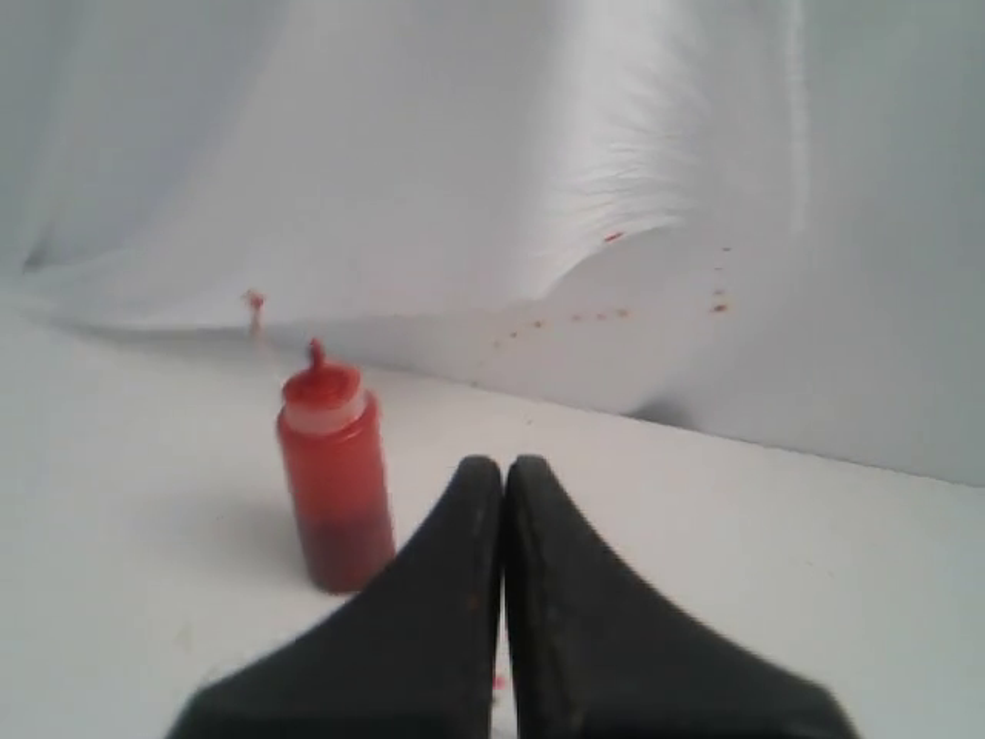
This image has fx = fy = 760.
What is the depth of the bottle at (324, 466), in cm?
53.0
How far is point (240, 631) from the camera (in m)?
0.578
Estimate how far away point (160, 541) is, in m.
0.655
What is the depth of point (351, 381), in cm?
52.8
